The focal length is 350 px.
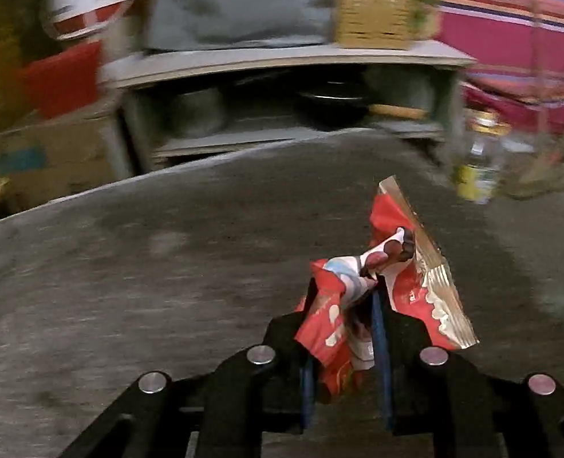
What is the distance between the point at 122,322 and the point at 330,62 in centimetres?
58.9

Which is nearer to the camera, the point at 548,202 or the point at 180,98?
the point at 180,98

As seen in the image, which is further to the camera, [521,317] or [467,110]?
[467,110]

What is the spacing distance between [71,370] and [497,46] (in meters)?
1.37

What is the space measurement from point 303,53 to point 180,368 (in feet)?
2.04

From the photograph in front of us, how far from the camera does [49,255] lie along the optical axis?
0.31 m

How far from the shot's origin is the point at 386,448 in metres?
0.16

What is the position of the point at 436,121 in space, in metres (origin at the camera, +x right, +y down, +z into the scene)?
(0.364, -0.258, 0.759)

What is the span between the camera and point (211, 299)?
264 mm

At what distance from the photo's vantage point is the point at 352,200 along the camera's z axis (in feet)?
1.09

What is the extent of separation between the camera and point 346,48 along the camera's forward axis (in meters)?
0.66

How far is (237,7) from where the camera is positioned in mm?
657

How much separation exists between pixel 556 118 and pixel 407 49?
0.98m

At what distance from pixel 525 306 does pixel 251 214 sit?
252mm

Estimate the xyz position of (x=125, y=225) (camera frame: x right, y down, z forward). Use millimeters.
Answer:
(-162, -1, 340)

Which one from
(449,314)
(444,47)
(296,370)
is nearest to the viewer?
(296,370)

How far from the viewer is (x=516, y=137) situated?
1.16 metres

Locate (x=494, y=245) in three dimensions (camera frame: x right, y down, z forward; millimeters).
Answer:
(178, 17, 262)

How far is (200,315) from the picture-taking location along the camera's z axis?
0.25 metres

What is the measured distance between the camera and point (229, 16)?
678 millimetres

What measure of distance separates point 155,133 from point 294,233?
2.061 feet

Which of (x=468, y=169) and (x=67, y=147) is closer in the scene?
(x=67, y=147)

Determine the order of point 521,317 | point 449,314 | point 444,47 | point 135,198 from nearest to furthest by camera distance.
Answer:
point 449,314
point 521,317
point 135,198
point 444,47
